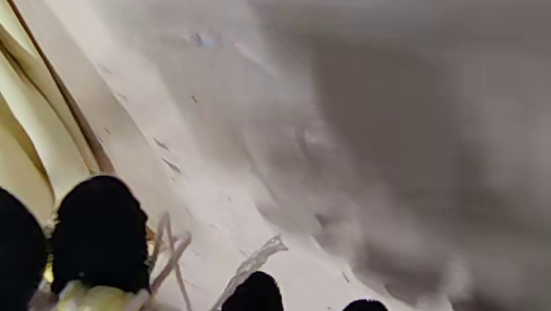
The surface at (540,106) or the surface at (303,53): which one is farther away from the camera?
Looks like the surface at (303,53).
How far off is the surface at (202,178) from whoever took this picture?
Depth: 198 millimetres.
depth from camera for the surface at (438,153)
Estimated at 103 millimetres.
Quick one: the surface at (350,44) nearer the lens than the surface at (291,288)? Answer yes or no.
yes
Estimate the distance between the camera and the surface at (292,174).
Around 149 millimetres.
